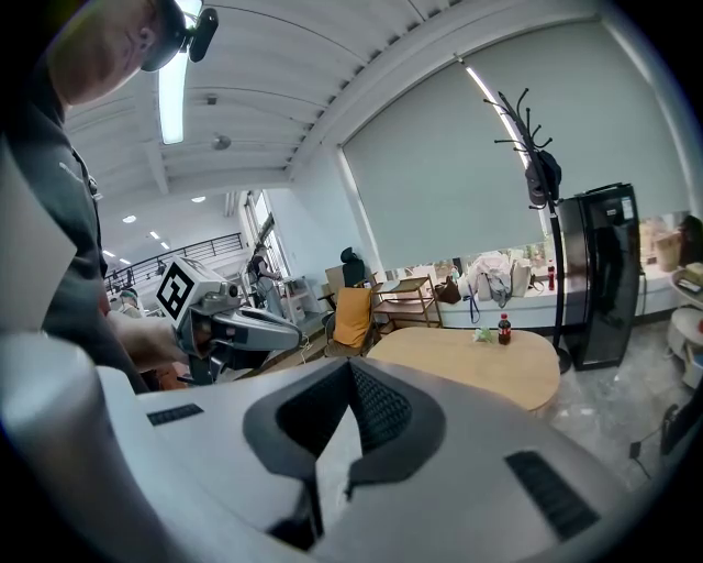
How big is the depth gap between the spot at column 309, row 326 and the spot at column 389, row 252?
a. 29 cm b. 48 cm c. 18 cm d. 11 cm
b
How far is the spot at column 381, row 146 from where the picture was taken?
a. 157 cm b. 74 cm
a
What's the depth to the spot at column 473, row 216?
a. 201 cm b. 550 cm c. 333 cm d. 122 cm
d
Camera-to-spot at column 227, row 206 range?
a. 256 cm b. 125 cm c. 523 cm d. 61 cm
c
If I'm looking through this camera, how far away is the spot at column 397, row 260?
a. 109 cm b. 197 cm c. 354 cm
b
How far is the spot at column 397, row 260 away from the spot at column 381, row 146?
a. 349 cm b. 134 cm c. 216 cm d. 563 cm
b
